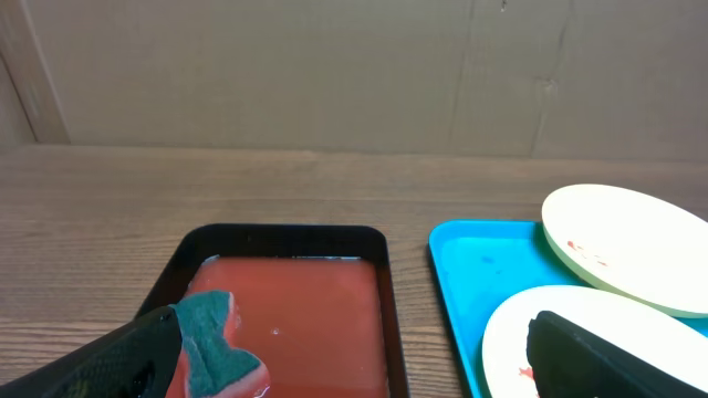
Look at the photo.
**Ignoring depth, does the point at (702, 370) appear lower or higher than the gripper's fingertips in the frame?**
Lower

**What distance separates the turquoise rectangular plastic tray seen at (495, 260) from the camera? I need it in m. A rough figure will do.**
About 0.37 meters

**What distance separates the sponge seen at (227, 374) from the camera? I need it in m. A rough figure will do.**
About 0.22 meters

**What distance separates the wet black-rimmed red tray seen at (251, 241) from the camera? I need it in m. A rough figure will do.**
About 0.36 meters

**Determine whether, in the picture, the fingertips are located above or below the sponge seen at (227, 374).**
Above

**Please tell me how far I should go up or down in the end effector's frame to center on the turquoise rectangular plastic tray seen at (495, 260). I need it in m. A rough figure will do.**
Down by 0.15 meters

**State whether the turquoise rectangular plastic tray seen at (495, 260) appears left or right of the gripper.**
Right

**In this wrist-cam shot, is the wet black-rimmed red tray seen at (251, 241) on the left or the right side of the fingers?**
Left

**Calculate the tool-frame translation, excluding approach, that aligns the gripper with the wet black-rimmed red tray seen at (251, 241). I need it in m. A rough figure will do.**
Left by 0.10 meters and down by 0.12 meters

